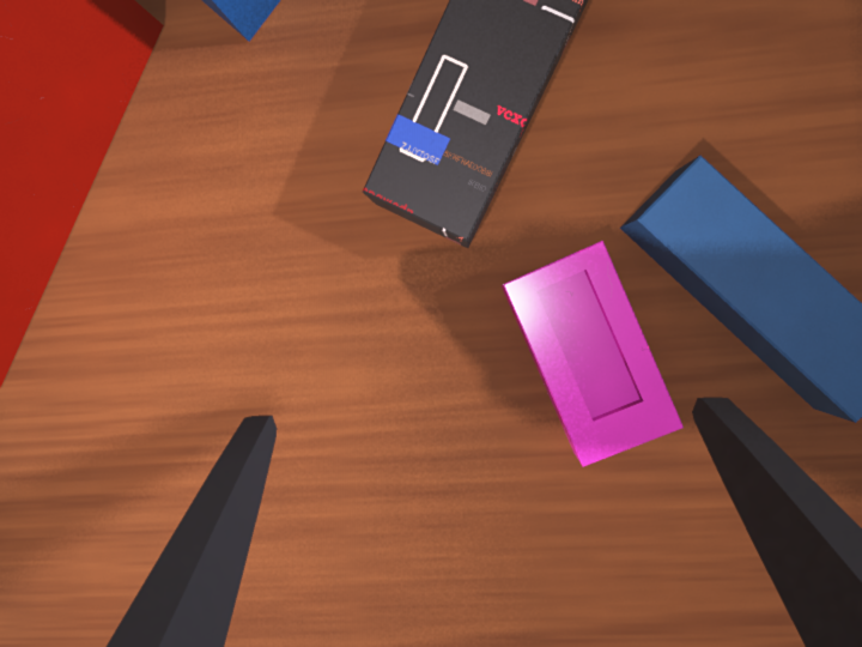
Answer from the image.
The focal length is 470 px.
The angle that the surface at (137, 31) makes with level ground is 90°.
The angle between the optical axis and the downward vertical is 6°.
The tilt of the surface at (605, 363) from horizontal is 0°.
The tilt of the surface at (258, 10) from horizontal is 90°.
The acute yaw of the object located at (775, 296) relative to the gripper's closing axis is 46°.
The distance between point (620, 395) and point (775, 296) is 6 centimetres.
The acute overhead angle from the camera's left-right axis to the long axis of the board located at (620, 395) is 66°.
